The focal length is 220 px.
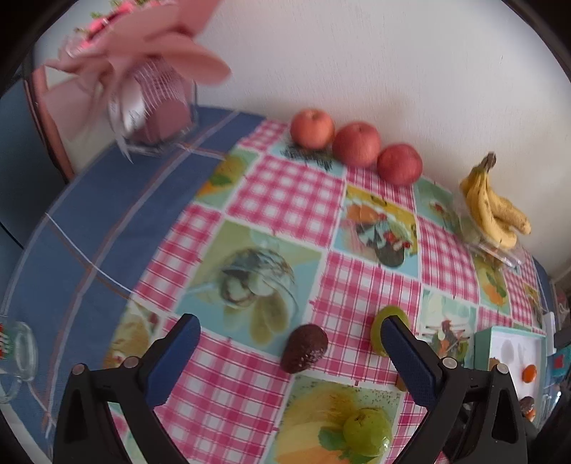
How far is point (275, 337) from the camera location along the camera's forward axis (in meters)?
0.18

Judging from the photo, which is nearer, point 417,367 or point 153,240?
point 417,367

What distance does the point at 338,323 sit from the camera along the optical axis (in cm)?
19.6

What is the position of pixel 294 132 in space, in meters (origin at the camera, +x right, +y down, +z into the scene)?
(0.008, -0.186, 0.306)

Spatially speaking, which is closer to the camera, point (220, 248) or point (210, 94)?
point (220, 248)

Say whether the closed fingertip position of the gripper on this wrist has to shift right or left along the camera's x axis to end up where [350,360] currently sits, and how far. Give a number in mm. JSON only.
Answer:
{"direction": "right", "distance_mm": 57}

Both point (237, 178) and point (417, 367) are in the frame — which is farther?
point (237, 178)

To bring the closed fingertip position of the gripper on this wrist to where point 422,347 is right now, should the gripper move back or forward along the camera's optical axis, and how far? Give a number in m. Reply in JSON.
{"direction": "back", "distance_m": 0.056}

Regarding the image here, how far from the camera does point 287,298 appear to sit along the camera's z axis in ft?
0.66

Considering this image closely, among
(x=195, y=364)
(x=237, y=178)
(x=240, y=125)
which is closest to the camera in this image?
(x=195, y=364)

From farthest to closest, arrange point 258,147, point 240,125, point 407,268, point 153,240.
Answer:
point 240,125
point 258,147
point 407,268
point 153,240

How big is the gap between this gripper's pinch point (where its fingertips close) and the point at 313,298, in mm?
79

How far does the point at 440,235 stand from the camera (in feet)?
0.92

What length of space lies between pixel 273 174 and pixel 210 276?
0.512 ft

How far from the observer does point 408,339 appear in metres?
0.08

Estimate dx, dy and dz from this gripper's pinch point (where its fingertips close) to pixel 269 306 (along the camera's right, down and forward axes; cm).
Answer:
(-1.7, 1.5, 6.5)

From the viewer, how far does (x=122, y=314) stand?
16.3cm

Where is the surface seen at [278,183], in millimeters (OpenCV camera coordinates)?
(-14, -86, 268)

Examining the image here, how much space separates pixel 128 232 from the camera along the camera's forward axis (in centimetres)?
20.7

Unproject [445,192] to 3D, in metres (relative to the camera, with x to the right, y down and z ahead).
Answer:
(0.315, -0.120, 0.348)

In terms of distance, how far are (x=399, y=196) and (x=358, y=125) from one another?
12.8 centimetres

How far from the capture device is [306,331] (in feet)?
0.53

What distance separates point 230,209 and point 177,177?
4.02 inches

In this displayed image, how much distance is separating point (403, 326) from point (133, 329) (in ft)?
0.71

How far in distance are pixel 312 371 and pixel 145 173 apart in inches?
12.91

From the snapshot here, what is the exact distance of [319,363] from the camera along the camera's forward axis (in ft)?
0.57

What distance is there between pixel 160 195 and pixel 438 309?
1.232 ft
